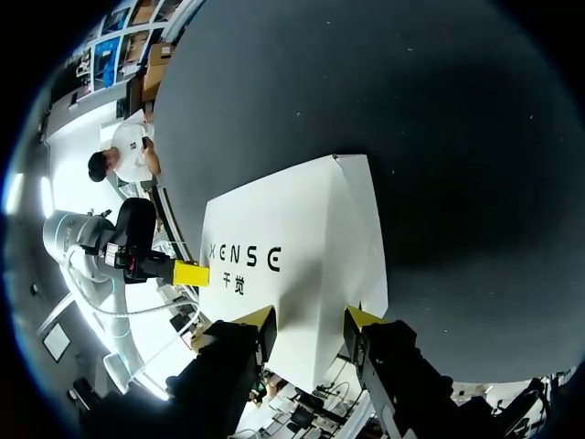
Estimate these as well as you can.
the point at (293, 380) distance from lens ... 11 cm
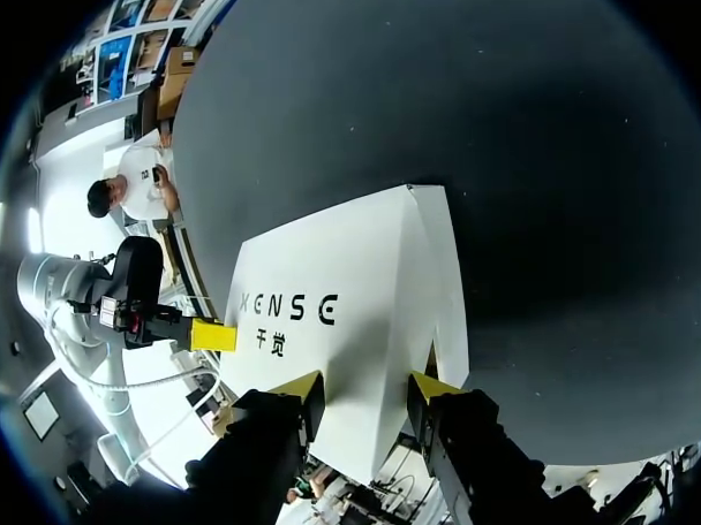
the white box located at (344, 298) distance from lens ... 12 cm
